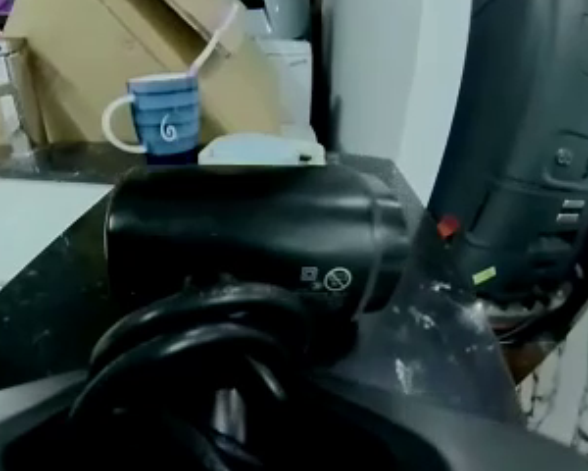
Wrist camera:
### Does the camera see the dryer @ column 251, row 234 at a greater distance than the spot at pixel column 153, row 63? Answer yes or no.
no

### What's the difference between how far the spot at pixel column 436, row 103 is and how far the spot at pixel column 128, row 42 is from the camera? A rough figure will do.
roughly 275 millimeters

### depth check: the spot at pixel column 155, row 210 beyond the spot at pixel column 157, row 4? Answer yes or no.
no

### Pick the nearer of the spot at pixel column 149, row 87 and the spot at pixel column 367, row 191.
the spot at pixel column 367, row 191

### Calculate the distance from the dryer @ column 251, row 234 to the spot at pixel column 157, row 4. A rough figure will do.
roughly 345 millimeters

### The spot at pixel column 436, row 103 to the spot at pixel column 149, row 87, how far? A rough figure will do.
roughly 516 millimeters

